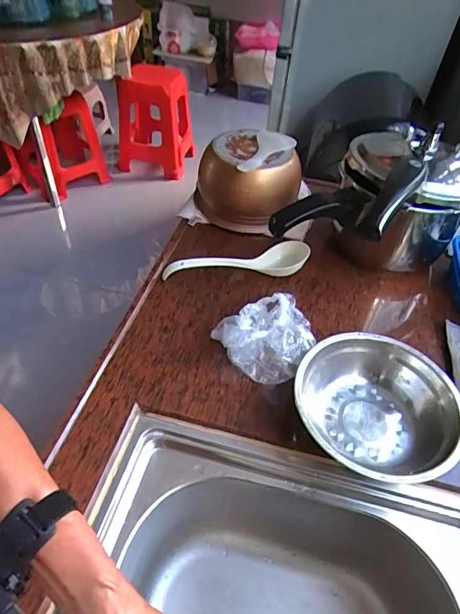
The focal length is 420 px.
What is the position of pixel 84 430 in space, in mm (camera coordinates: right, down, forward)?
(-169, 142, 489)

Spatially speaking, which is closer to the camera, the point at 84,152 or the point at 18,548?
the point at 18,548

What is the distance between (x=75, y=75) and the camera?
1.80 m

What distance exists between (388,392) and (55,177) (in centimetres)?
225.6

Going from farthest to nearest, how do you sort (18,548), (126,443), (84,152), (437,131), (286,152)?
(84,152)
(286,152)
(437,131)
(126,443)
(18,548)

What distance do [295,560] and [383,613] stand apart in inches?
4.87

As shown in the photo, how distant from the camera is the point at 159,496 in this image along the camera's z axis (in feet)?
1.53

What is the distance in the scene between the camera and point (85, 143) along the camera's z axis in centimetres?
238.1

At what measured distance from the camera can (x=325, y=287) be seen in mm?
691

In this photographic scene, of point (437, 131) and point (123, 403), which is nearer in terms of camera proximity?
point (123, 403)

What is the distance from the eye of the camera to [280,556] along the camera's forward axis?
586 mm

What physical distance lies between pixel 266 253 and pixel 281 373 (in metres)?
0.21

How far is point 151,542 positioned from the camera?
529mm

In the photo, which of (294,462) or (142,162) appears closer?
(294,462)

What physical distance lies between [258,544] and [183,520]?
121mm

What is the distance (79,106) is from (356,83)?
154.9 cm

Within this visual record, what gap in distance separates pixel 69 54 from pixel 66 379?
1699mm

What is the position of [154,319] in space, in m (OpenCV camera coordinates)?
(-0.110, 0.019, 0.615)

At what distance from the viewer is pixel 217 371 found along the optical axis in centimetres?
55.9

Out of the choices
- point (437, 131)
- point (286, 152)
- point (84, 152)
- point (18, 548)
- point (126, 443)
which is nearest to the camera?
point (18, 548)

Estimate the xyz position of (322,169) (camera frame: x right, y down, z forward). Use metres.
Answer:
(0.264, -0.392, 1.204)

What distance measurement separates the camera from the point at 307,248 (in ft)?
2.18

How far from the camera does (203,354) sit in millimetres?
572
